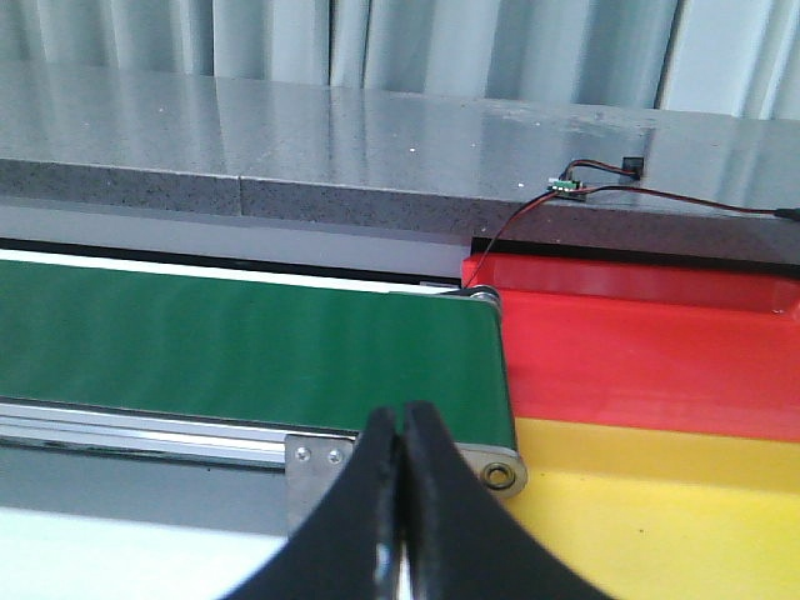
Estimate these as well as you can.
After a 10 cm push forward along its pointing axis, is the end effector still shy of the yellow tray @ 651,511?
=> yes
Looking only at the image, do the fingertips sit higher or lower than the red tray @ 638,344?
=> The fingertips are lower in the image.
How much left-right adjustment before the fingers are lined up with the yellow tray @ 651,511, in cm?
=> 13.9 cm right, roughly.
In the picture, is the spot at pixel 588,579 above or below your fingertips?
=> In the picture, the spot at pixel 588,579 is below the fingertips.
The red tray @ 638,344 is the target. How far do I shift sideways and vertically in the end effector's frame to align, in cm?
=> Shift 19.6 cm right and 15.6 cm down.
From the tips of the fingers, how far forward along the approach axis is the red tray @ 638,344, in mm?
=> That'd be 369 mm.
